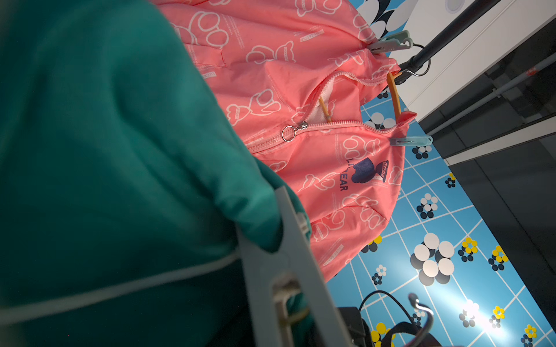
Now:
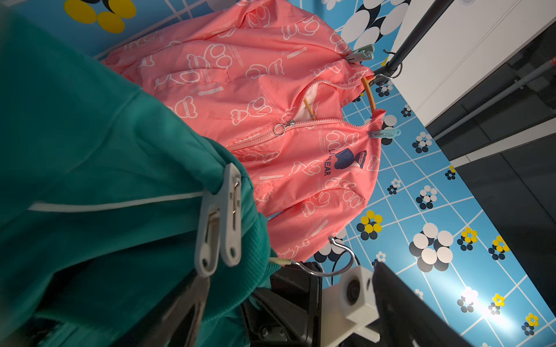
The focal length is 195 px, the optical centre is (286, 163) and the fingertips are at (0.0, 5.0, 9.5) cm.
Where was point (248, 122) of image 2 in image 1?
[249, 122]
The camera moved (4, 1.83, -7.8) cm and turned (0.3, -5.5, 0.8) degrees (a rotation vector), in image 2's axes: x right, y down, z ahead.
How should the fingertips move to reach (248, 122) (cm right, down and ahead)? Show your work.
In image 1: (249, 122)
Lens distortion: small
With the camera's turn undone = (249, 122) rotated by (-0.3, 5.5, -0.8) degrees = (268, 124)
Parallax in x = 268 - 248 = 20 px
Pixels from centre = 268 - 286 = -18 px
Depth = (focal length * move right - pixels from centre * move ahead) / parallax = (195 * 4 - (-18) * (-7.8)) / 20 = (780 - 140.4) / 20 = 639.6 / 20 = 32.0 cm
Right of the camera ≈ -6.3 cm
Down from the camera ≈ -6.3 cm
From the fingertips = (right, down, depth) - fingertips = (-6.3, -6.3, 32.0) - (0.0, 5.0, 9.5) = (-6.3, -11.3, 22.5) cm
If I closed now, would that point be between the fingertips? no
